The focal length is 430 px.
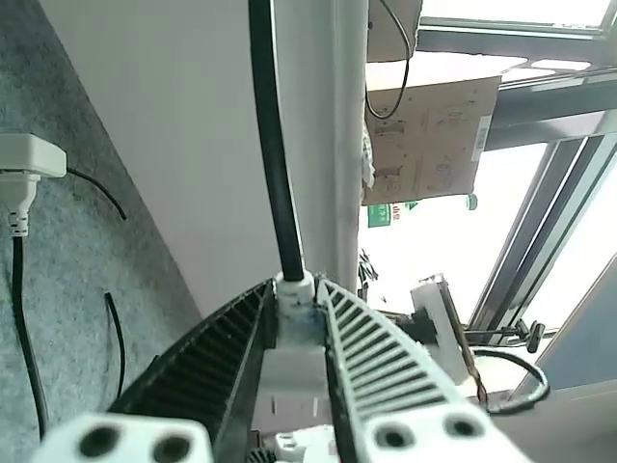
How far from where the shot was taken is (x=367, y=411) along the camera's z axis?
0.082 meters

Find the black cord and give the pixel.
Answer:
(275, 145)

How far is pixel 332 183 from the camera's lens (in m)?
0.511

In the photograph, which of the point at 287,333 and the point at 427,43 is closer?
the point at 287,333

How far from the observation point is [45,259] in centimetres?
30.5

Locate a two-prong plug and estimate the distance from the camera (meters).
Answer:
(291, 338), 0.131 meters

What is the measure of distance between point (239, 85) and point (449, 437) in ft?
1.328

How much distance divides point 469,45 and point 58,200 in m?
0.581

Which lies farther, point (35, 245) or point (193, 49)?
point (193, 49)

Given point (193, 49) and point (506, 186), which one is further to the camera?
point (506, 186)

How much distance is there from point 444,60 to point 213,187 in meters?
0.316

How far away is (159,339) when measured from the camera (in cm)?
51.0

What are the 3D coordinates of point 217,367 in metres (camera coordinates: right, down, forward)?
(-0.020, 0.029, 0.095)

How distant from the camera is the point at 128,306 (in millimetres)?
436

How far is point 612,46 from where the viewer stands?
62.4 cm

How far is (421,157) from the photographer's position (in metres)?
0.539

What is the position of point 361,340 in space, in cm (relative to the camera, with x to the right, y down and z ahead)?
(1.3, 2.6, 10.4)

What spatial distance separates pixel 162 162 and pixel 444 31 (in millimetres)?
441

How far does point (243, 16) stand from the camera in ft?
1.240
